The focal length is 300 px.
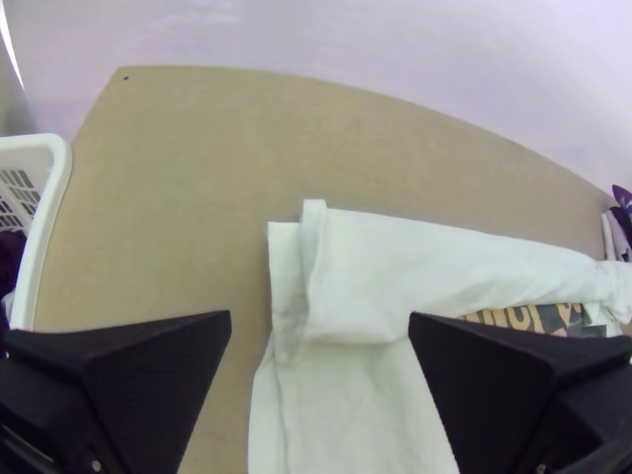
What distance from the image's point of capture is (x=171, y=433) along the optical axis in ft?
0.200

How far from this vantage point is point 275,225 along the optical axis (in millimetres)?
216

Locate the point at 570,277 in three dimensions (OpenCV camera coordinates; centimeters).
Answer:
(32.1, 5.0, 28.0)

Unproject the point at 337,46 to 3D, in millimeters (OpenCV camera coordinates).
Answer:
(33, -299, 408)

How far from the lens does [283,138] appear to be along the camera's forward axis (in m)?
0.288

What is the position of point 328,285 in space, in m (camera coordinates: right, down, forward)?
(0.009, 0.033, 0.203)

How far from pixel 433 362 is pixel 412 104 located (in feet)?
1.204

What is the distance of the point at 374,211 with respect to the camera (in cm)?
27.7

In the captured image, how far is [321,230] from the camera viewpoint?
21.5 centimetres

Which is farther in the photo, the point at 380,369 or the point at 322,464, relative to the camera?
the point at 380,369

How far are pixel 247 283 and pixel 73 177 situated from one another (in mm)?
204

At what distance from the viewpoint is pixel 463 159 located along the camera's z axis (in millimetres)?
347

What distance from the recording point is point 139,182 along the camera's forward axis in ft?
0.765

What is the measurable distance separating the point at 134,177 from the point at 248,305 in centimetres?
15.5

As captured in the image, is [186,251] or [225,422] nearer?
[225,422]

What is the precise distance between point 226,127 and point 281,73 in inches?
4.54

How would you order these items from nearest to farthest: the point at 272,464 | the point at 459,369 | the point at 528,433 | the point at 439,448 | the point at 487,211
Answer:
1. the point at 528,433
2. the point at 459,369
3. the point at 272,464
4. the point at 439,448
5. the point at 487,211

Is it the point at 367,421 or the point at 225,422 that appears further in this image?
the point at 367,421

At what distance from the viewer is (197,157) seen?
0.257 metres

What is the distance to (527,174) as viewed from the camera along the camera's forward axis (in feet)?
1.267

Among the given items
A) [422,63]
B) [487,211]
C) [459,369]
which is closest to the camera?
[459,369]

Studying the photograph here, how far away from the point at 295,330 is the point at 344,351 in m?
0.043

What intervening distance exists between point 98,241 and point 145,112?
0.485 ft
